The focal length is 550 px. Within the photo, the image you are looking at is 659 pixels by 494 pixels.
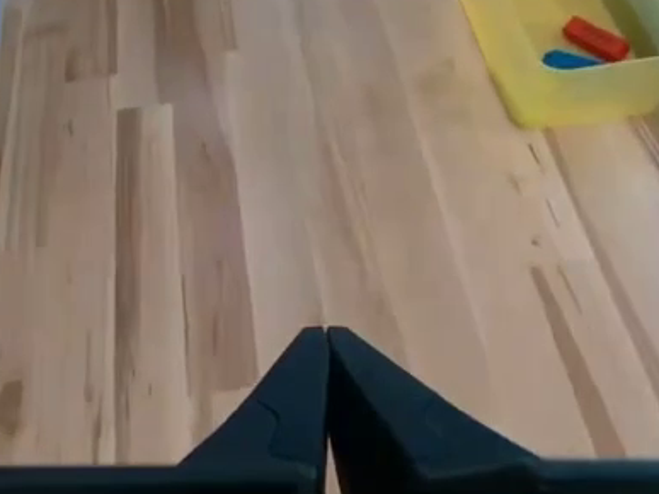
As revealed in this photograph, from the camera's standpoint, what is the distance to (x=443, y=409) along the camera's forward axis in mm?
73

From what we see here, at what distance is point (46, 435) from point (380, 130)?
0.303 metres

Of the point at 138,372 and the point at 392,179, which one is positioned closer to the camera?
the point at 138,372

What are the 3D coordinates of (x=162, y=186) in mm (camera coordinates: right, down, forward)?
(-121, -44, 391)

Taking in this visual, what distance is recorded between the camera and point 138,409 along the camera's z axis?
1.041 feet

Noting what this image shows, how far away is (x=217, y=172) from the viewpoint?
1.306 ft

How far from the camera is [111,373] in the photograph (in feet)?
1.071

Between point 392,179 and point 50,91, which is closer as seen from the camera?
point 392,179

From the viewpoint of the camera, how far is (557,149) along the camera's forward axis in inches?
16.21

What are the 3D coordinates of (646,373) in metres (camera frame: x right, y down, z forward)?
(0.183, 0.074, 0.337)

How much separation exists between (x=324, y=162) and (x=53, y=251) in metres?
0.200

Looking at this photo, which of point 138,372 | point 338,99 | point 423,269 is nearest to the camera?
point 138,372

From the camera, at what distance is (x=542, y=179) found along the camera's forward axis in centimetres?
39.9

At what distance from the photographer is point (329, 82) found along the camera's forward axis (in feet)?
1.442

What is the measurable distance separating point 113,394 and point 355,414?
283mm

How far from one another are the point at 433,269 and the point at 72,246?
0.801ft

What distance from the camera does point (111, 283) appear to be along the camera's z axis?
355mm

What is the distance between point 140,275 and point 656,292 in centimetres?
32.8

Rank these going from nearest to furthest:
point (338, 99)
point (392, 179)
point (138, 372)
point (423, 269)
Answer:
point (138, 372)
point (423, 269)
point (392, 179)
point (338, 99)

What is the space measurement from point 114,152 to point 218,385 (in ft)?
0.650

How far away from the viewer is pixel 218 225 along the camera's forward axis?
37.7 cm

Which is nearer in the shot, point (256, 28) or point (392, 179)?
point (392, 179)

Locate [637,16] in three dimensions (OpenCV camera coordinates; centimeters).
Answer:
(23.3, -17.6, 44.3)
